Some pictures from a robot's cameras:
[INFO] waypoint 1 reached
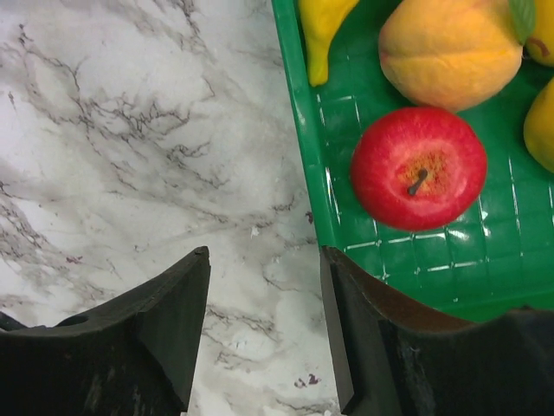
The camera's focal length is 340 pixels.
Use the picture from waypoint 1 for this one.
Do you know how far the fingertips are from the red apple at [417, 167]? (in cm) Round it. It measures 10 cm.
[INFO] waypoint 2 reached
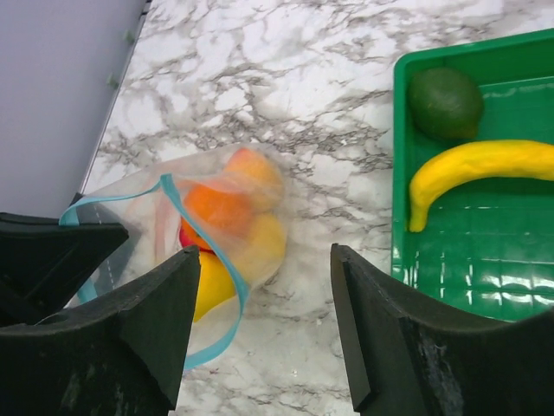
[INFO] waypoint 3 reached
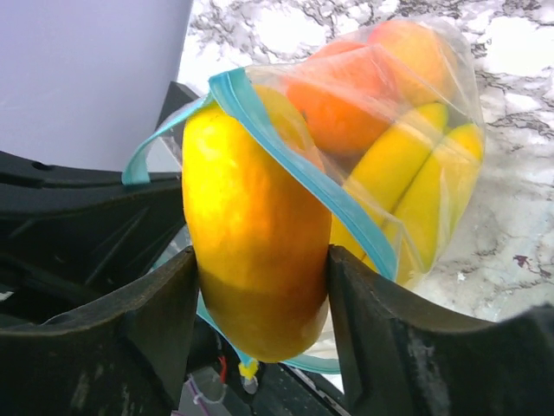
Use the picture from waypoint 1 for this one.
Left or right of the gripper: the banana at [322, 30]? Hmm, right.
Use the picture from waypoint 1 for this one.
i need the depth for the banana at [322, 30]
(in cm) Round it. Somewhere near 20 cm.
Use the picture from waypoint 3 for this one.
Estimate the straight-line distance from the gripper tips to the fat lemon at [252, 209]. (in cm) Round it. Close to 5 cm.
